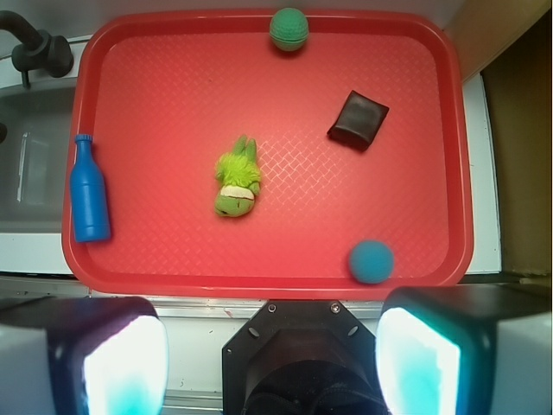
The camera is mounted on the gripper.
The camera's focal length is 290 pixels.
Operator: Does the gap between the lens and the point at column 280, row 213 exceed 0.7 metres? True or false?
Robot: False
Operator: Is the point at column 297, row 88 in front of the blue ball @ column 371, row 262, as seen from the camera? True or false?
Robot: False
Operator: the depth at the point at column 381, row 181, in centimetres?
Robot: The distance between the lens and the point at column 381, row 181 is 28.6 centimetres.
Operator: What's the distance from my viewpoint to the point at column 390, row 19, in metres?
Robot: In camera coordinates, the point at column 390, row 19 has a depth of 0.284 metres.
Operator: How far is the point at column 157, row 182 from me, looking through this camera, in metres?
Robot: The z-distance from the camera to the point at column 157, row 182 is 0.290 metres.
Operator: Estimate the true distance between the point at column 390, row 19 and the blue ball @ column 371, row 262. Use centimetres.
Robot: The distance separating the point at column 390, row 19 and the blue ball @ column 371, row 262 is roughly 25.2 centimetres.
